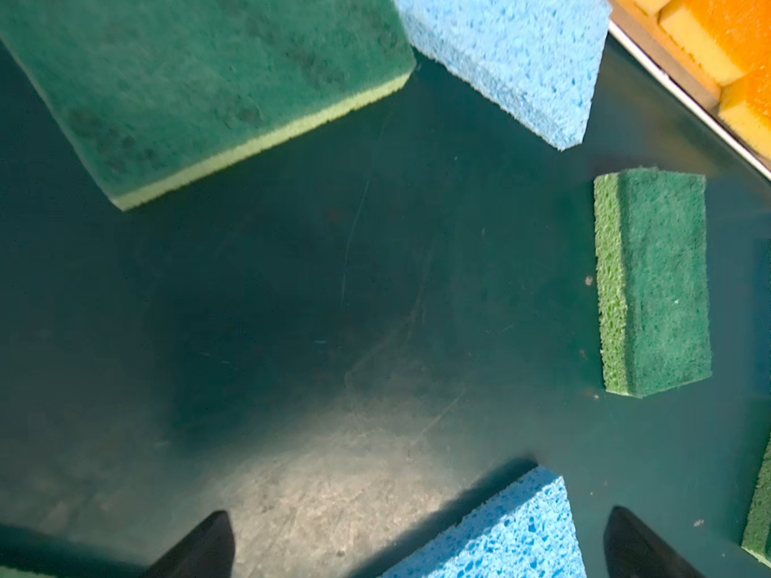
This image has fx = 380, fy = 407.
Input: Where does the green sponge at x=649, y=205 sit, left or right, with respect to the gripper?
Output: Going by the photo, right.
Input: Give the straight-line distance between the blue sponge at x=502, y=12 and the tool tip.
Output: 18.5 centimeters in a straight line.
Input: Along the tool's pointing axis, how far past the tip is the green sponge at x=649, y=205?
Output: Roughly 13.6 centimeters ahead of the tips.
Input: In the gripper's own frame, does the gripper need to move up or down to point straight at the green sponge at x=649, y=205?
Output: Move up.
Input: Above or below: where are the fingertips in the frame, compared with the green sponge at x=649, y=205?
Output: The fingertips appear below the green sponge at x=649, y=205 in the frame.
